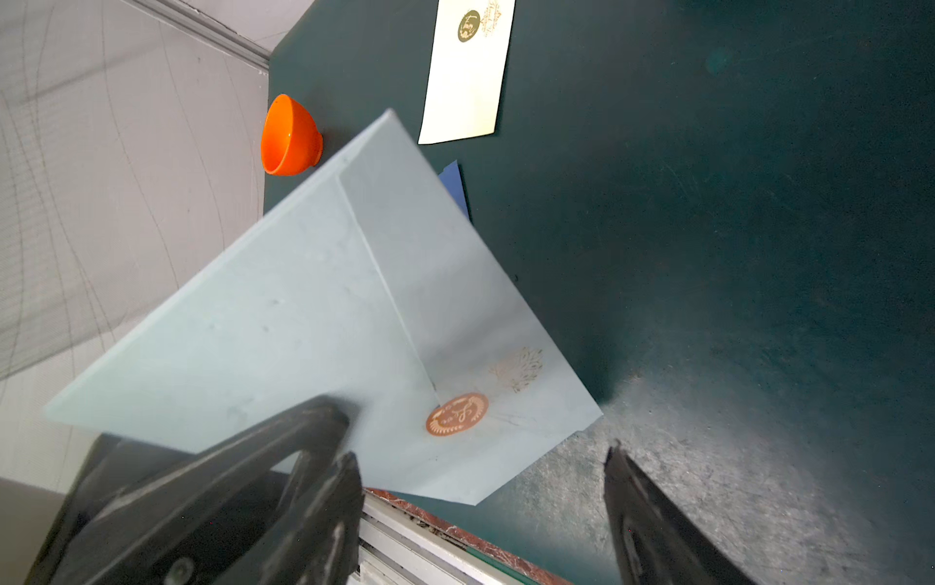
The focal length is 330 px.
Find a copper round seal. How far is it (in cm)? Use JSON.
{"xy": [462, 411], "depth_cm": 15.6}
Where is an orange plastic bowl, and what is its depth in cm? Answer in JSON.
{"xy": [290, 143], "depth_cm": 46.6}
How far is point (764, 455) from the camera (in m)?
0.183
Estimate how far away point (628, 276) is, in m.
0.232
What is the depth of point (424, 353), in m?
0.122
